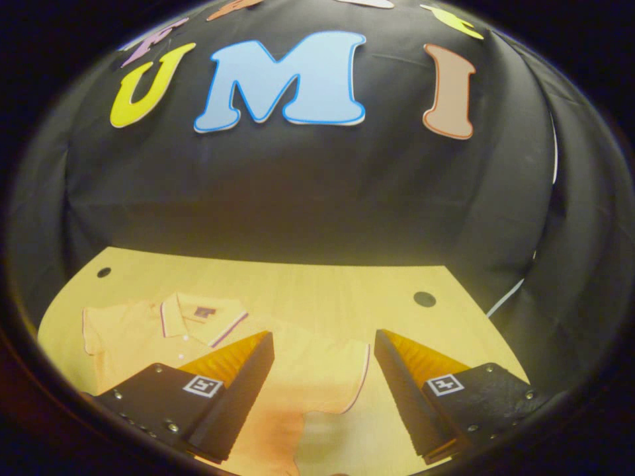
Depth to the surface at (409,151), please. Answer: 376 mm
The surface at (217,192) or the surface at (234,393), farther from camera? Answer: the surface at (217,192)
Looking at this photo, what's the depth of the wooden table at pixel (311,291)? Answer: 443 mm
